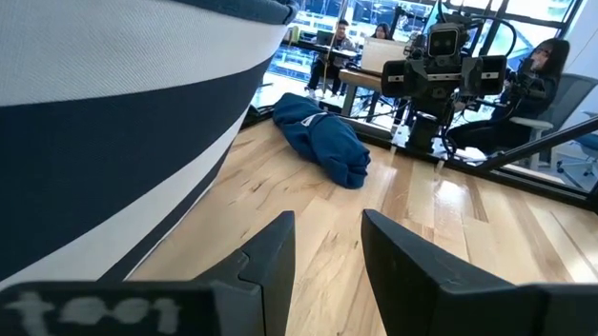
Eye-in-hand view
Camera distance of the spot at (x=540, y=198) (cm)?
~64.4 cm
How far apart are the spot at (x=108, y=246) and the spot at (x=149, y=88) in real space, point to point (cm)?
~8.1 cm
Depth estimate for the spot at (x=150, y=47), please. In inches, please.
~3.6 in
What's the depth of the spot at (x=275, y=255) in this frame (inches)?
~2.8 in
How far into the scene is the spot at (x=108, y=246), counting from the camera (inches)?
~5.4 in
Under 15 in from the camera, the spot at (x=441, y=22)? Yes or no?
no
